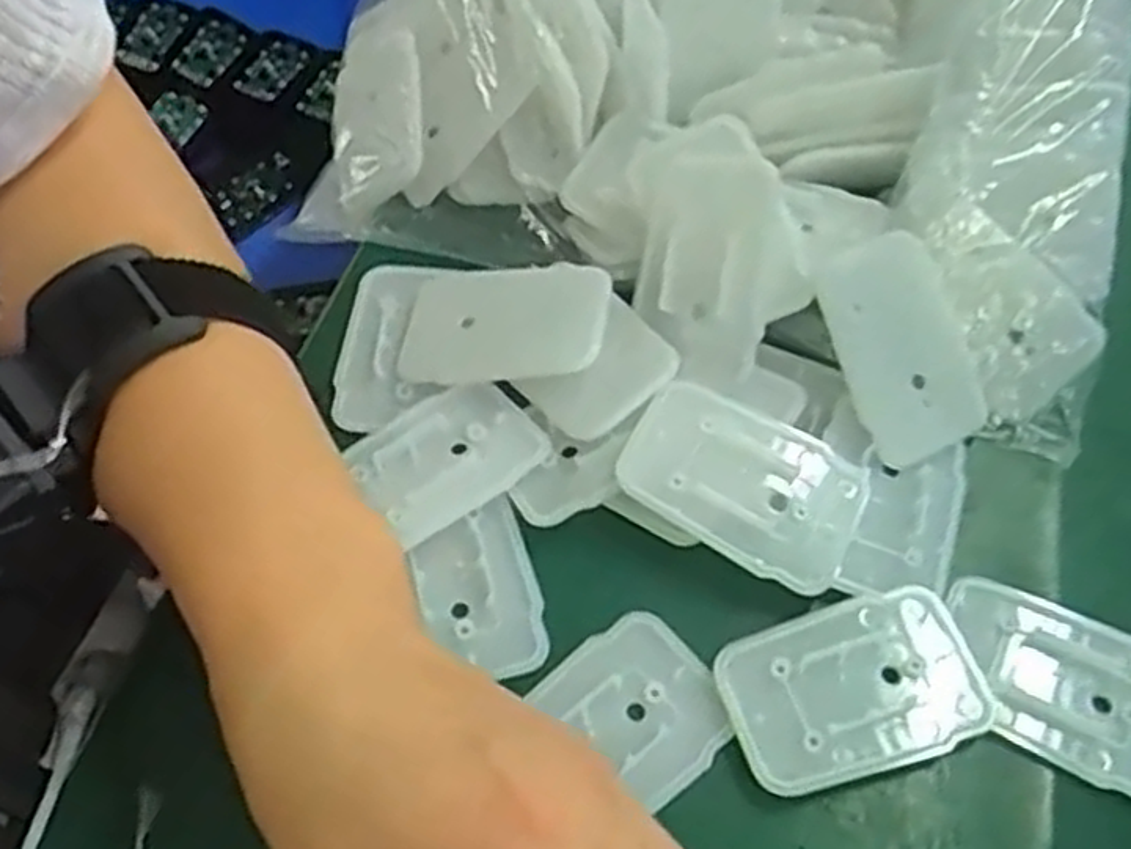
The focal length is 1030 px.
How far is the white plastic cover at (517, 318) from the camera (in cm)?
33.0
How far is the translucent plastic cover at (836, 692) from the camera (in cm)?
27.4
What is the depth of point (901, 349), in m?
0.313
